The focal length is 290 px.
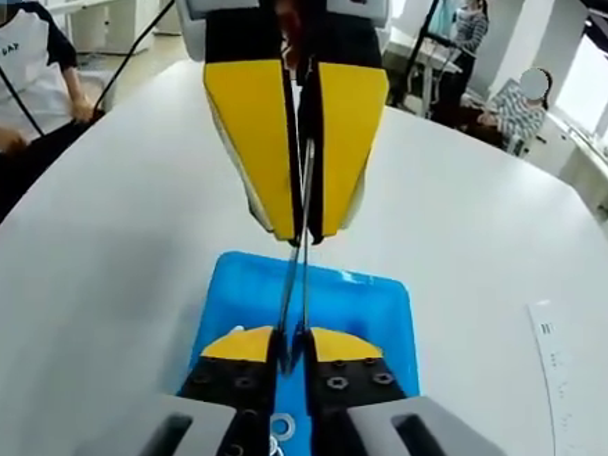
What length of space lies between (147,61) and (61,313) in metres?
3.066

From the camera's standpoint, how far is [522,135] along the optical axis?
152.8 centimetres

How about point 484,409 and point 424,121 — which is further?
point 424,121

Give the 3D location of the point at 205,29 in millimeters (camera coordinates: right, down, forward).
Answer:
(-28, -56, 66)

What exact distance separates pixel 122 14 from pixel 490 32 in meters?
4.526

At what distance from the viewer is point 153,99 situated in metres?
0.373

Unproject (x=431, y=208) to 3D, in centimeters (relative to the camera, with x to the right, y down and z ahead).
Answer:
(16.1, -2.2, 34.6)

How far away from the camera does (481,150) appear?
55.0 cm

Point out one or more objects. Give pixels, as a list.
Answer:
- tweezers (295, 276)

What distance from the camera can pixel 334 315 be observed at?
0.207m

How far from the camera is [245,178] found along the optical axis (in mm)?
72

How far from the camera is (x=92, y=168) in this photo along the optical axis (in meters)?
0.251

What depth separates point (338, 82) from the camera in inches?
2.78

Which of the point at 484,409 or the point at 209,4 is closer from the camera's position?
the point at 209,4

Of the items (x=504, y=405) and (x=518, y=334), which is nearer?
(x=504, y=405)

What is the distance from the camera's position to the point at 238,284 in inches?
7.25

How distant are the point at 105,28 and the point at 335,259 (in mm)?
3673

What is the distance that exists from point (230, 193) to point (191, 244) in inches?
2.87
